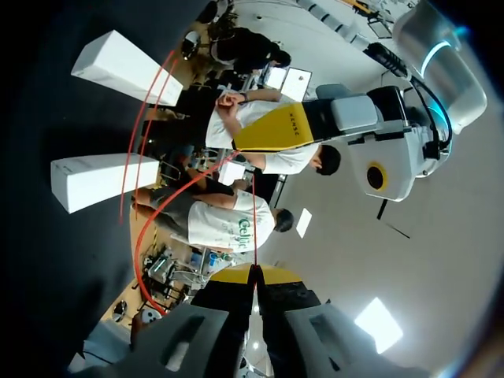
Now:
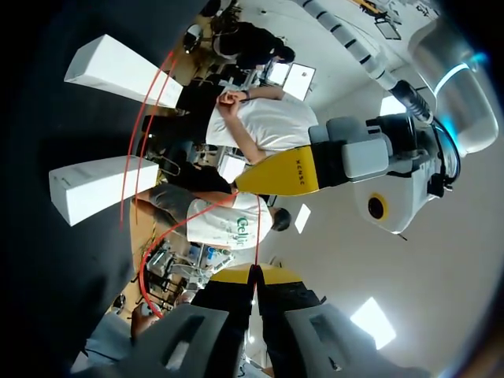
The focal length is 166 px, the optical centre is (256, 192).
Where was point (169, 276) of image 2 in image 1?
[171, 283]
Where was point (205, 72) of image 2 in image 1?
[204, 78]
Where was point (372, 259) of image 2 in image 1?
[375, 259]
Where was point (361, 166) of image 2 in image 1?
[351, 119]
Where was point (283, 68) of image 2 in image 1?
[280, 73]
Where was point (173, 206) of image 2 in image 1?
[174, 210]
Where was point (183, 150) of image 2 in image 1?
[184, 153]
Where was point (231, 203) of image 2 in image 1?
[232, 204]
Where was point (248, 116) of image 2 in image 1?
[247, 118]
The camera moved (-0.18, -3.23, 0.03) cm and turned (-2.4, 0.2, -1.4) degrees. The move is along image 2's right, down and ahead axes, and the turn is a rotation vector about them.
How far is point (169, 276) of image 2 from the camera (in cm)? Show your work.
In image 1: (171, 283)
Lens distortion: too large to triangulate
Depth ≈ 231.2 cm
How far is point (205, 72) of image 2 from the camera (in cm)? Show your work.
In image 1: (204, 78)
Lens distortion: too large to triangulate
Depth ≈ 182.8 cm
